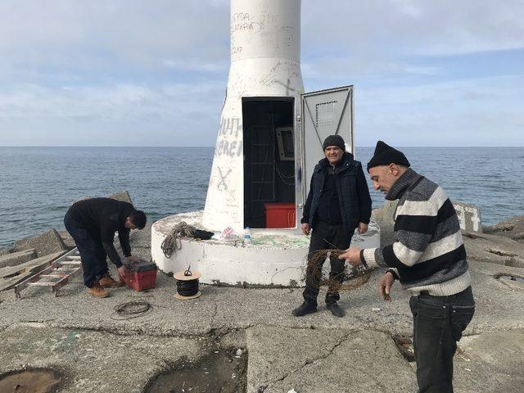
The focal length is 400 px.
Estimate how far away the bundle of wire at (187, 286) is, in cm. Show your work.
Edge pixels: (176, 288), (199, 288)
Real span ≈ 32.3 cm
Span in pixels = 199 − 176 = 23 px
Depth = focal length × real span / span in pixels = 400 × 32.3 / 23 = 561.7 cm
